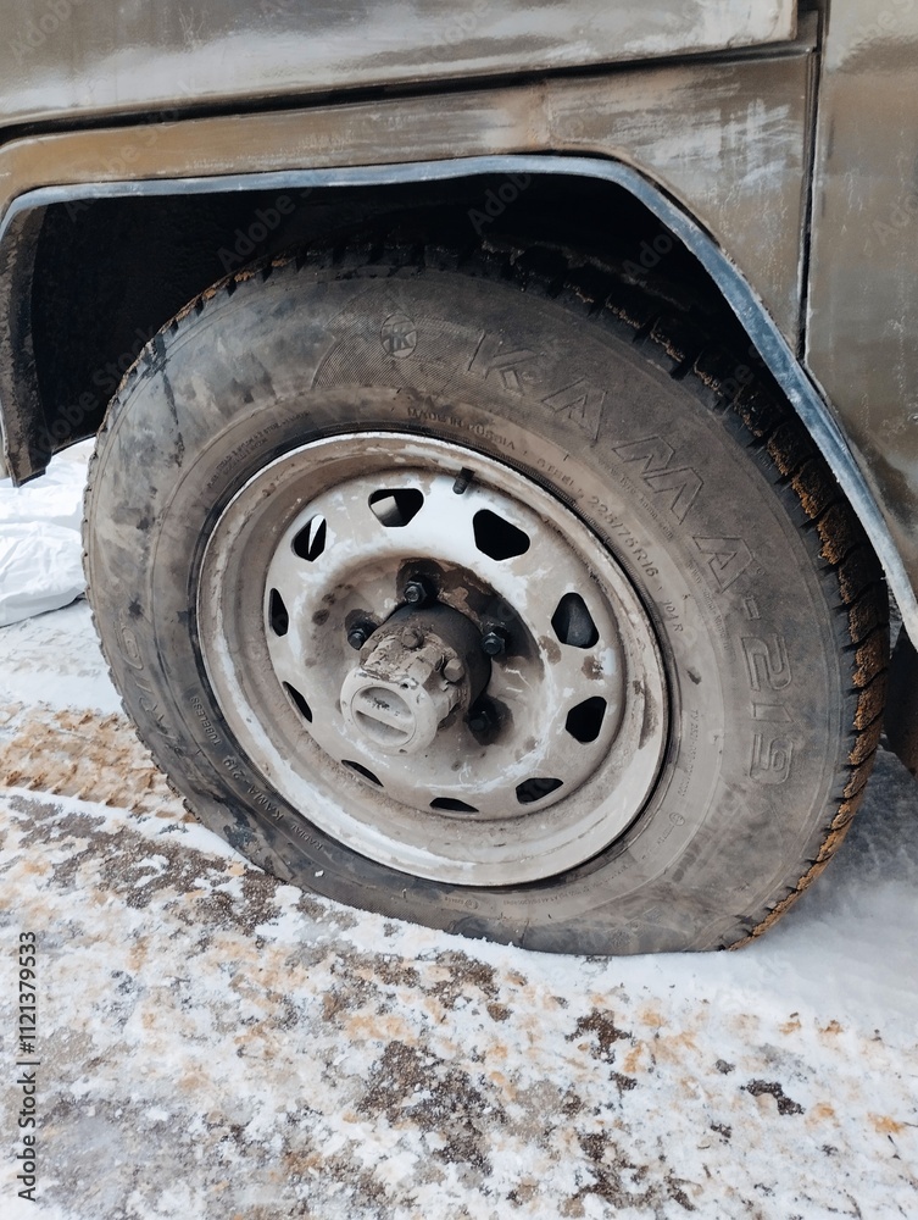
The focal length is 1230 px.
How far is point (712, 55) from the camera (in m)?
0.775
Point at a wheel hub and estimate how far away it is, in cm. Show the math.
Position in the image: (413, 680)
Endpoints: (359, 739), (468, 619)
Apparent size = √((468 − 359)² + (739 − 619)²) = 162 px
True size ≈ 14.5 cm
Distance = focal length × true size / apparent size = 1230 × 14.5 / 162 = 110.1 cm
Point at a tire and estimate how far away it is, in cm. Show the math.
Position in the image: (597, 521)
Endpoints: (116, 399), (853, 796)
Apparent size = √((853 − 116)² + (796 − 399)²) = 837 px
True size ≈ 71.4 cm
Distance = focal length × true size / apparent size = 1230 × 71.4 / 837 = 104.9 cm
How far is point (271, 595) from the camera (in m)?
1.173
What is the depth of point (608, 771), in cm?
108.6
